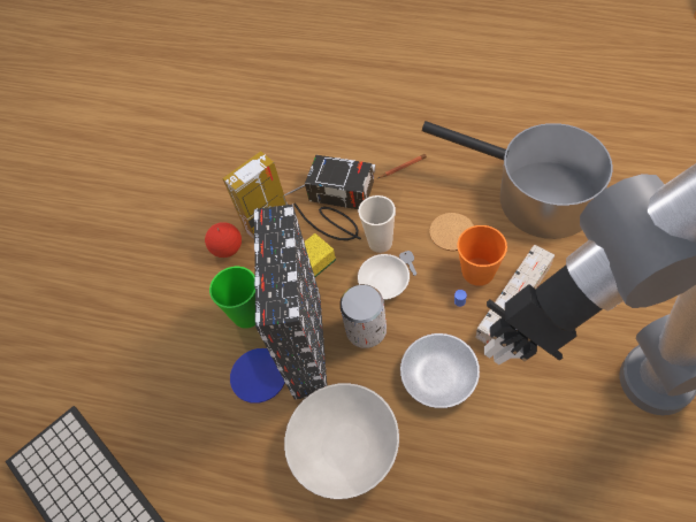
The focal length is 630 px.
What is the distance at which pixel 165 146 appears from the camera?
4.711 ft

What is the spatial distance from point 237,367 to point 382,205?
0.396 metres

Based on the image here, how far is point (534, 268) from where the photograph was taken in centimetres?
112.7

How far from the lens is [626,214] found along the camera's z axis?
0.577 m

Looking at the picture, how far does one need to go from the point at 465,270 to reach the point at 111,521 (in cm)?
71.0

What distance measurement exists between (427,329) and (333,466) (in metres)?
0.289

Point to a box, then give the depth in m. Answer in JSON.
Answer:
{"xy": [254, 189], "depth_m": 1.164}

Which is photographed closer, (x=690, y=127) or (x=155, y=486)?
(x=155, y=486)

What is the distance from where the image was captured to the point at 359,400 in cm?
105.0

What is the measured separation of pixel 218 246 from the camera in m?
1.213

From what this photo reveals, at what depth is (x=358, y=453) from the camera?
1028 mm

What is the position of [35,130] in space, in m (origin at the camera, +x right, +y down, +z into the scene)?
(-0.723, -0.303, 1.503)

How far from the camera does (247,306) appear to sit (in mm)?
1096

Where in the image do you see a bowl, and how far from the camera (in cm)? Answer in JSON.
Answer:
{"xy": [342, 440], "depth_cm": 104.2}

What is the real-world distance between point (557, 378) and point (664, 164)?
545 millimetres

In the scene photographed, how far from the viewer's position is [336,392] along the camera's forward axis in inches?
41.32

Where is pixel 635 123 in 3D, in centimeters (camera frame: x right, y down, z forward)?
(63.0, -30.1, 133.4)
